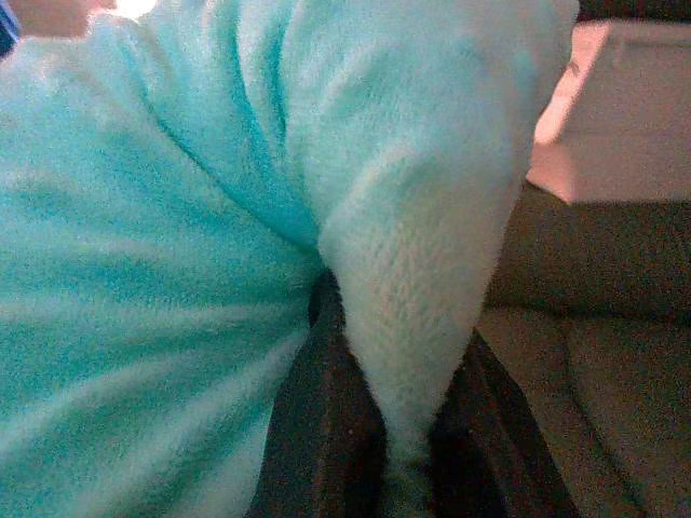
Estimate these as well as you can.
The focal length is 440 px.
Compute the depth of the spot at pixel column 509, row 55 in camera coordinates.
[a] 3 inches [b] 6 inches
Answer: [a] 3 inches
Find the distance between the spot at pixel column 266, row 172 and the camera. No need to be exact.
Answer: 3 inches.
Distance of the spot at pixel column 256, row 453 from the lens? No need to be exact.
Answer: 3 inches.
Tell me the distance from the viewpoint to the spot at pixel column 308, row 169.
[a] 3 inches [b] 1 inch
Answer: [a] 3 inches
